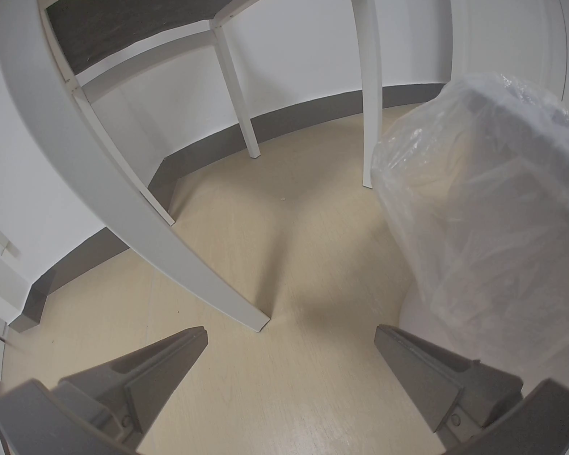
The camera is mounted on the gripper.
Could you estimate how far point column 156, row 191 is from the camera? 18.5 inches.
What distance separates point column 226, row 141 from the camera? 23.8 inches.
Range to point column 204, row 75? 17.7 inches.
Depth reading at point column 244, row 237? 14.0 inches.
